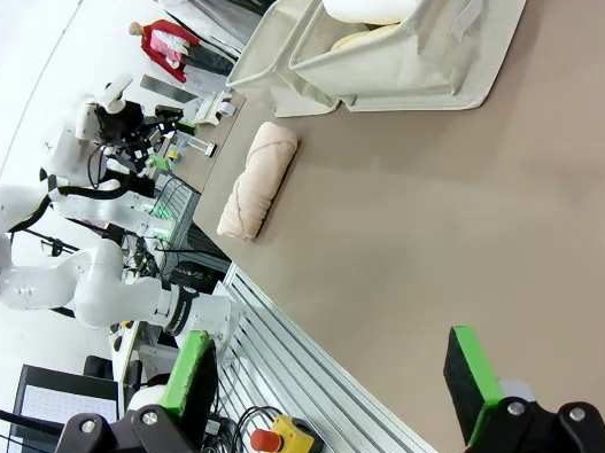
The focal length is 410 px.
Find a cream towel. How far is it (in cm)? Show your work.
Location: (258, 178)
Edges: (234, 237), (283, 126)
Span in the image = √((283 - 234)² + (237 - 126)²) = 121 px
Actual span ≈ 21.4 cm
Depth = focal length × actual span / span in the image = 410 × 21.4 / 121 = 72.5 cm
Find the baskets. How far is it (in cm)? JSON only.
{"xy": [402, 57], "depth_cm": 37.4}
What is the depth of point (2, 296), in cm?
68.6
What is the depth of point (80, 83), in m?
3.557
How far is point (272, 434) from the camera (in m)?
0.612
